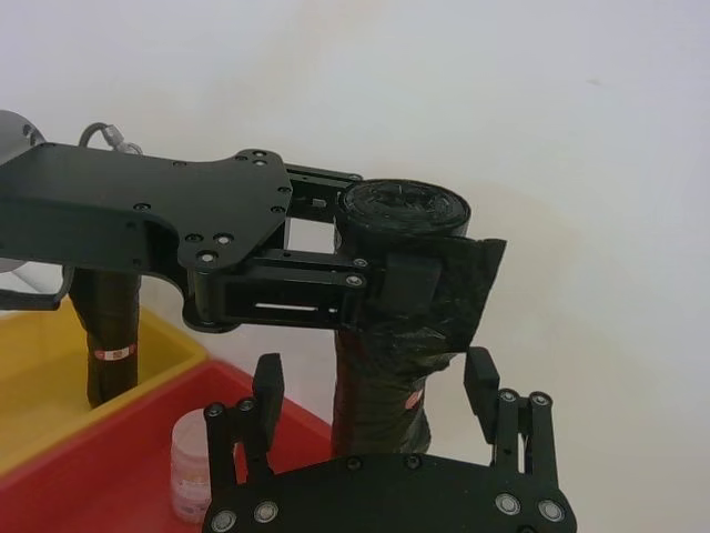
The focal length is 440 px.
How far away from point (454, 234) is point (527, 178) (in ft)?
0.473

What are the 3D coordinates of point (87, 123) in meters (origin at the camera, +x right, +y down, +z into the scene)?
(-0.283, -0.150, 0.453)

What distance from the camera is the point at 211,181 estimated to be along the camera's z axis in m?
0.160

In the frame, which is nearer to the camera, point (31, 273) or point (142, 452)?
point (142, 452)

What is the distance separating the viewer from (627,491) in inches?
10.89

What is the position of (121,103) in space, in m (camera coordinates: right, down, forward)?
(-0.230, -0.159, 0.422)

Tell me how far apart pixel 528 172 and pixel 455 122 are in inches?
2.17

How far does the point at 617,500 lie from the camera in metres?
0.281

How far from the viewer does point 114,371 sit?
408 millimetres

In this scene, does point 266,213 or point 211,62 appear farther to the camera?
point 211,62

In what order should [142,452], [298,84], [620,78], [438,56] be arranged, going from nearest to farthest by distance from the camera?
[620,78] → [438,56] → [298,84] → [142,452]

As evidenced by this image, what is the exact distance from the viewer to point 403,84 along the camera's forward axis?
284 millimetres

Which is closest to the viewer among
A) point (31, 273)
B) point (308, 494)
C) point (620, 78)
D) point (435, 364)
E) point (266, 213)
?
point (308, 494)

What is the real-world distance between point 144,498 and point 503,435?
13.55 inches

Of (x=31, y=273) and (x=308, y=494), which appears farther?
(x=31, y=273)

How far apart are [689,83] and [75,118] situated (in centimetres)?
52.8

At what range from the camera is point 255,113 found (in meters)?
0.348

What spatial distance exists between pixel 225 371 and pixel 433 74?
1.060 ft

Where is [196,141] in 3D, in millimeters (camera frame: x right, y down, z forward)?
(-143, -111, 387)

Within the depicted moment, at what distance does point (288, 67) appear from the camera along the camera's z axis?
322 millimetres

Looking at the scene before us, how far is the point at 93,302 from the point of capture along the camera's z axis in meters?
0.364

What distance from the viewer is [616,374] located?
0.264 metres

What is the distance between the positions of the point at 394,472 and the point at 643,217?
0.208 m
